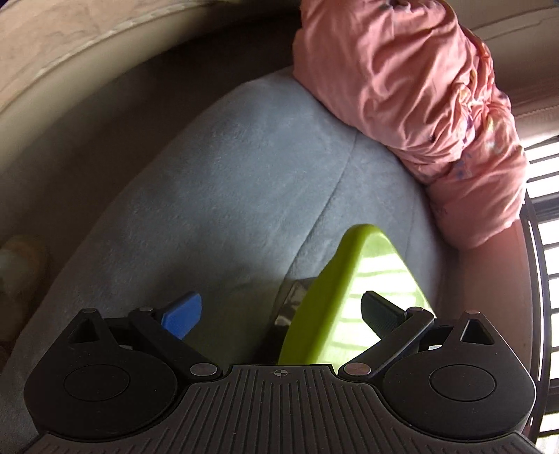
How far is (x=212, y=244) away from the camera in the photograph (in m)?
0.28

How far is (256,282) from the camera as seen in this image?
0.31m

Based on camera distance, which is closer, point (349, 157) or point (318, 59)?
point (318, 59)

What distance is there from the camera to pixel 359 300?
7.68 inches

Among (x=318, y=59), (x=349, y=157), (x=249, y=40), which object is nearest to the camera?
(x=318, y=59)

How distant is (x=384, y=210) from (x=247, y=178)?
36.9 centimetres

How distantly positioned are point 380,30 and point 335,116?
215 mm

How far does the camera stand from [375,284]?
21.5 cm

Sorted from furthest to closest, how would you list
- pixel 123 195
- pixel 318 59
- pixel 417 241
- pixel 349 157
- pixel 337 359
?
1. pixel 417 241
2. pixel 349 157
3. pixel 318 59
4. pixel 123 195
5. pixel 337 359

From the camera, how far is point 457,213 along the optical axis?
66.7 centimetres

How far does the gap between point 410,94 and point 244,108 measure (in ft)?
1.00

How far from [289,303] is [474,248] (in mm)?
740

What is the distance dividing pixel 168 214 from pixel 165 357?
0.21 meters

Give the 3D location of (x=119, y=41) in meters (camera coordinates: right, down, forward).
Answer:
(-0.316, -0.383, 0.338)

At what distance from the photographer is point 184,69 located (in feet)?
2.03

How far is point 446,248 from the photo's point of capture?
828mm

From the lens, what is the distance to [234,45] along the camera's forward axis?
75.5cm

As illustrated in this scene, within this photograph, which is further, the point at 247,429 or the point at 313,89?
the point at 313,89

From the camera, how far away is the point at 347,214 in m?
0.46

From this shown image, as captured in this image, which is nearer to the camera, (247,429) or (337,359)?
(247,429)

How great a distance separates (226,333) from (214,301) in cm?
3.9

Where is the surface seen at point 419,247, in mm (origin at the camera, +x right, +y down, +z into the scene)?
(397, 35, 667)

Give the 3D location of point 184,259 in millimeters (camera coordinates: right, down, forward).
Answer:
(-96, 25, 256)
